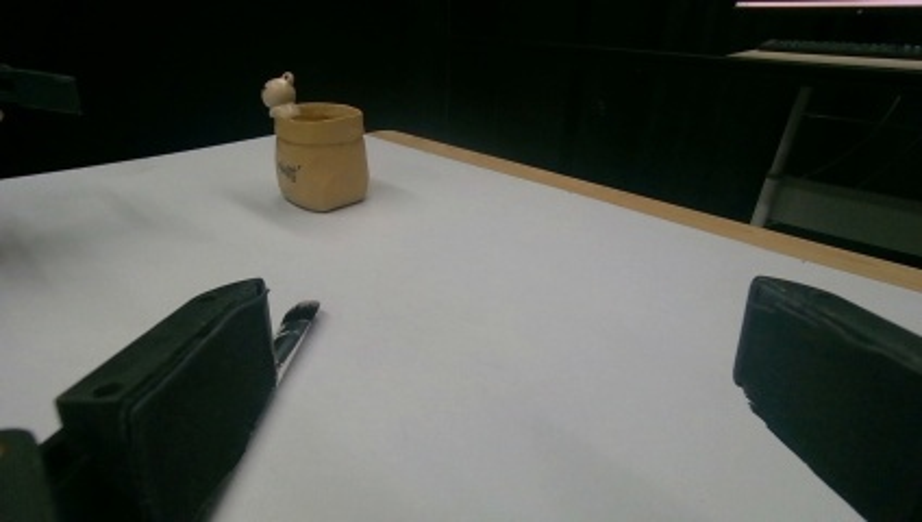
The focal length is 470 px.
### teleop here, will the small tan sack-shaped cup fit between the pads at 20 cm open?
yes

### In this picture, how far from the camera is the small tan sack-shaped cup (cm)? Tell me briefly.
38.3 cm or so.

